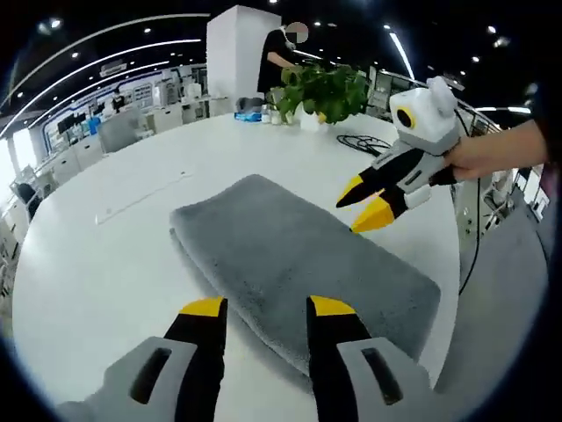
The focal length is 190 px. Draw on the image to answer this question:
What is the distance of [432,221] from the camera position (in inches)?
11.21

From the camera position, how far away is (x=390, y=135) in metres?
0.838

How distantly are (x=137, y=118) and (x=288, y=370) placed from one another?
2620 mm

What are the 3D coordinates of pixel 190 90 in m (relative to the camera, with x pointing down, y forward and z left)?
(-2.083, 2.369, 1.408)

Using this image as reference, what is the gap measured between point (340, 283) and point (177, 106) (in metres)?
2.752

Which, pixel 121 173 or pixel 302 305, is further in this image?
pixel 121 173

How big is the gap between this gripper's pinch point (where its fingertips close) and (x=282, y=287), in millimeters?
60

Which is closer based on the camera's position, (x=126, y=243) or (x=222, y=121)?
(x=126, y=243)

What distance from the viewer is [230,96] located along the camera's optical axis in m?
2.622

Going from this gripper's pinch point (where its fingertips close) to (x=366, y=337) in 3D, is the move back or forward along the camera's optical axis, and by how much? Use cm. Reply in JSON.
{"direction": "back", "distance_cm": 6.2}

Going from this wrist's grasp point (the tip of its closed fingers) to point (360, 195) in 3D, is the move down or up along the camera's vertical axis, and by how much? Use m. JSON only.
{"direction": "up", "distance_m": 0.074}

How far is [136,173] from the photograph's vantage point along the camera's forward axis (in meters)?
0.407

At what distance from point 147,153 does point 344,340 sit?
729 millimetres

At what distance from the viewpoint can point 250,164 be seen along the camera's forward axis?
0.419 meters

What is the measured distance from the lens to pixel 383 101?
14.296 feet

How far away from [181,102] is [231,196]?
2.770 m

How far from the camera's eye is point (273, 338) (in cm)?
13.7

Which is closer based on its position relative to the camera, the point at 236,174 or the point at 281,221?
the point at 281,221

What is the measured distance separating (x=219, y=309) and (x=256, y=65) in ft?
11.670

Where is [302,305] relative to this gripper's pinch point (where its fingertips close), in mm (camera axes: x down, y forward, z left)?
(37, 39, -29)

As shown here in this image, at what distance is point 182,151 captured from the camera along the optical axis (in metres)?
0.506

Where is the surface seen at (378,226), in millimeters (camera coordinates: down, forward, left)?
(12, 171, -106)

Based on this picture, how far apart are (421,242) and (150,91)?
717.2 centimetres

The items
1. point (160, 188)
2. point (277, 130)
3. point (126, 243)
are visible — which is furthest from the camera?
point (277, 130)

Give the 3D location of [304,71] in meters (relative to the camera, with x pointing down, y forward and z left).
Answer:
(-0.517, 0.522, -0.106)

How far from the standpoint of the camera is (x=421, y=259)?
216 millimetres

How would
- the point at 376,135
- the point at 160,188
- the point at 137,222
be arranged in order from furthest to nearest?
1. the point at 376,135
2. the point at 160,188
3. the point at 137,222
